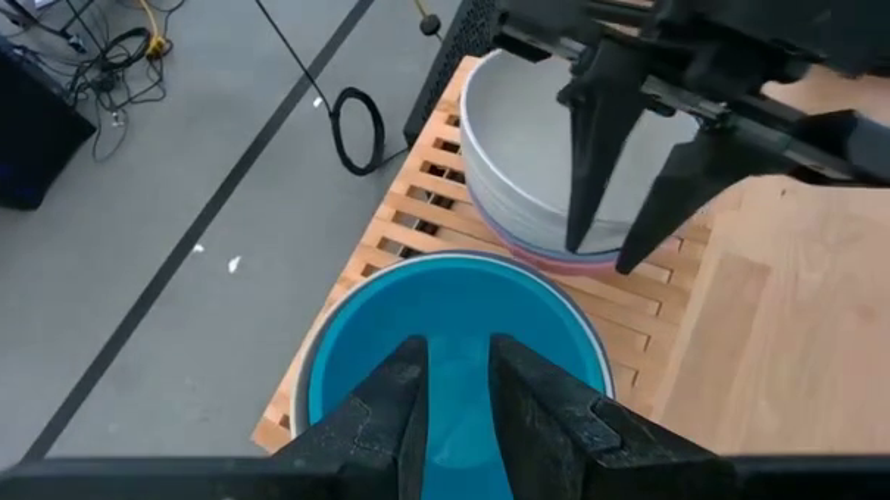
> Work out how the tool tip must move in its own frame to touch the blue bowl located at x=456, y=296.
right: 0.4 in, then down: 2.5 in, then forward: 7.0 in
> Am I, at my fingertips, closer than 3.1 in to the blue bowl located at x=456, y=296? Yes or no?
no
